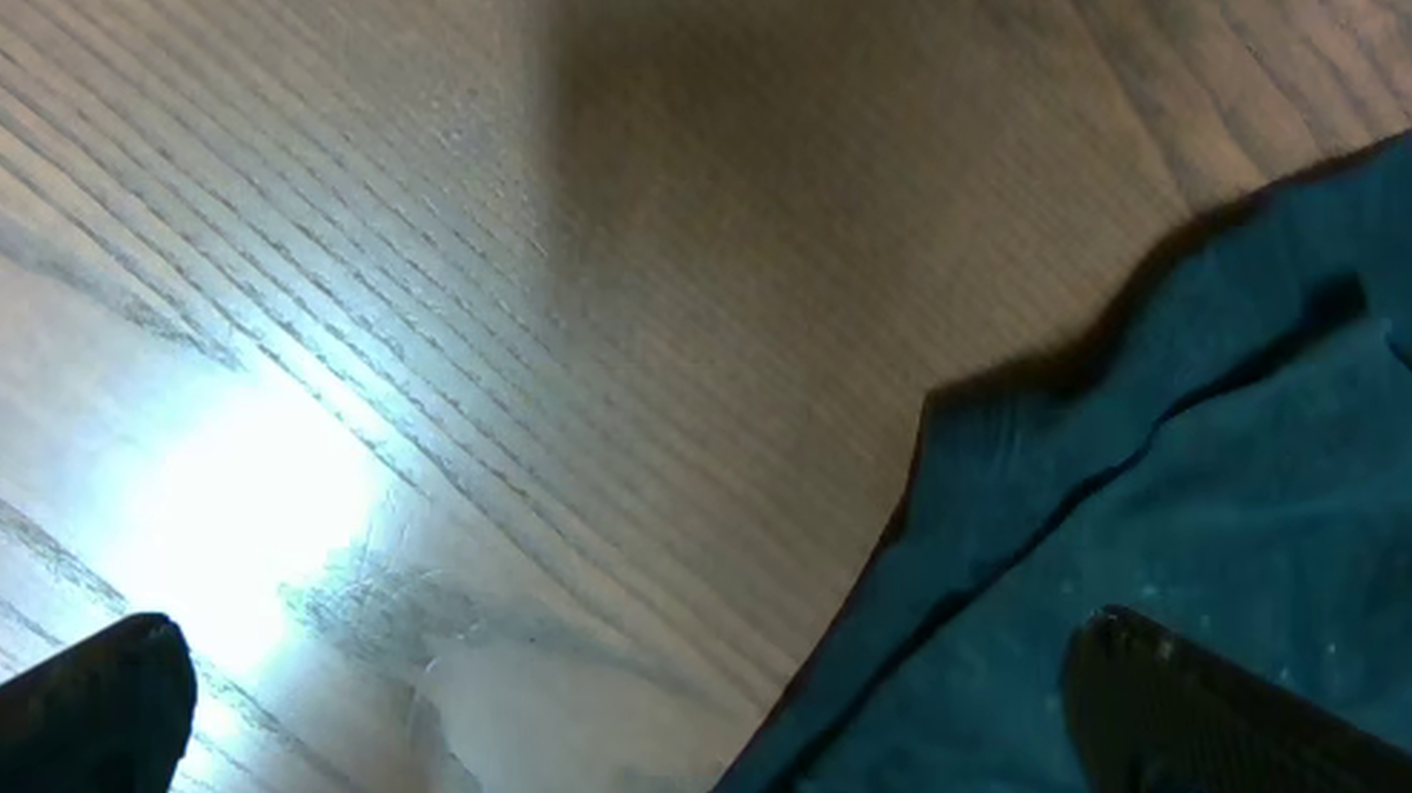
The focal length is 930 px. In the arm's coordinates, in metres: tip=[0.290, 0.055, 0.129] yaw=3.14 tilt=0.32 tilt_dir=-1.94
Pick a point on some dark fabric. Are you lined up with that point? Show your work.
Dark fabric: at (1275, 488)
Where the gripper would land: (562, 375)
Offset right in the picture ≈ 0.197 m
Offset up in the picture ≈ -0.035 m
Picture right, in the arm's axes = (cos(yaw), sin(yaw)) = (cos(3.14), sin(3.14)) = (-1.000, 0.002)
Picture up, in the arm's axes = (-sin(yaw), cos(yaw)) = (-0.002, -1.000)
Move = offset right × picture right + offset up × picture up = 0.197 × (-1.000, 0.002) + (-0.035) × (-0.002, -1.000) = (-0.197, 0.035) m
Target = tip + move = (0.290, 0.055) + (-0.197, 0.035) = (0.093, 0.090) m
Distance to move = √((-0.197)² + 0.035²) = 0.200 m
Lined up (within 0.02 m)? 0.200 ≥ 0.02, so no
